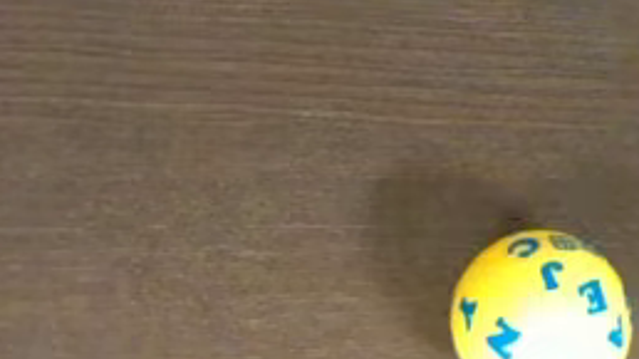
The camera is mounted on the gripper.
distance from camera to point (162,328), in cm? About 33.2 centimetres.
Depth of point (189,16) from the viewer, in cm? Maybe 36.5 centimetres.
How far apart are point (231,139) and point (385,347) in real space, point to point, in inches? About 4.3 inches apart.
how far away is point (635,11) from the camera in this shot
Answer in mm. Somewhere near 360 millimetres.
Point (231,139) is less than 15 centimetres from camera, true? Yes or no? no
